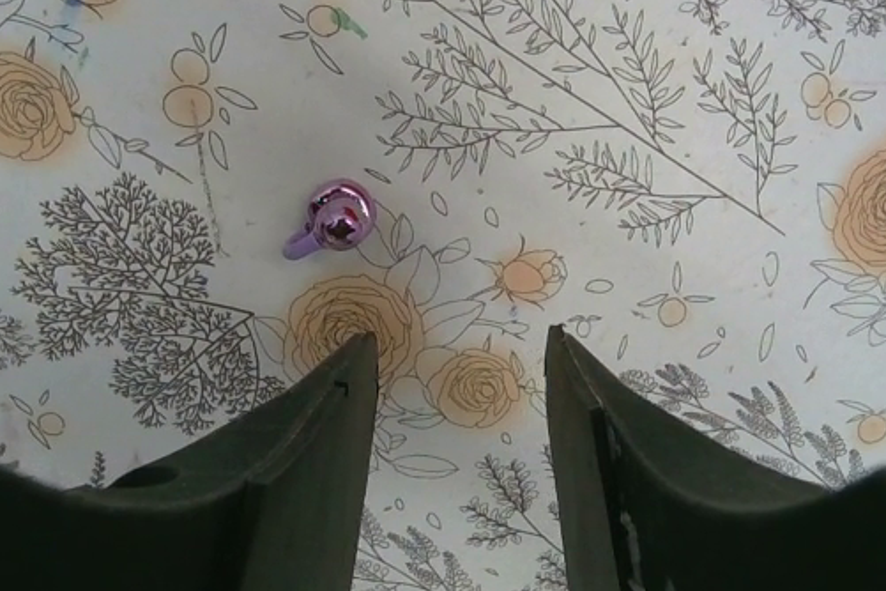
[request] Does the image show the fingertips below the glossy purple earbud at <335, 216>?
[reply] yes
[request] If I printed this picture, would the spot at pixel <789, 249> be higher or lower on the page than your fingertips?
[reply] higher
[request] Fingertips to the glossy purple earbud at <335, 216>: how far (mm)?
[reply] 58 mm
